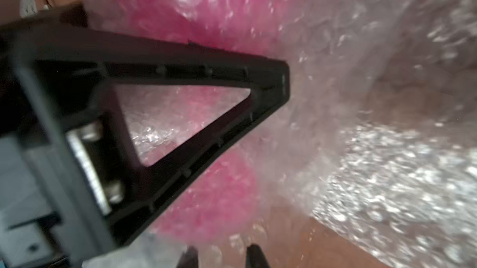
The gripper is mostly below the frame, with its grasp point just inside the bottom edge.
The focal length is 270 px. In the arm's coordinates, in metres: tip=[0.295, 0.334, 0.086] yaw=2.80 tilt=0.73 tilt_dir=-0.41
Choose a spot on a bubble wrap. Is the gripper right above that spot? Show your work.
Bubble wrap: pixel (437, 19)
Spot straight below the gripper: (317, 167)
Offset right in the picture ≈ 0.034 m
Offset up in the picture ≈ 0.075 m
Picture right, in the arm's axes = (cos(yaw), sin(yaw)) = (cos(2.80), sin(2.80)) = (-0.942, 0.335)
Picture up, in the arm's axes = (-sin(yaw), cos(yaw)) = (-0.335, -0.942)
Move = offset right × picture right + offset up × picture up = 0.034 × (-0.942, 0.335) + 0.075 × (-0.335, -0.942) = (-0.057, -0.059) m
Goal = tip + move = (0.295, 0.334) + (-0.057, -0.059) = (0.238, 0.275) m
Distance to move = √((-0.057)² + (-0.059)²) = 0.082 m
Lined up (within 0.02 m)? 0.082 ≥ 0.02, so no
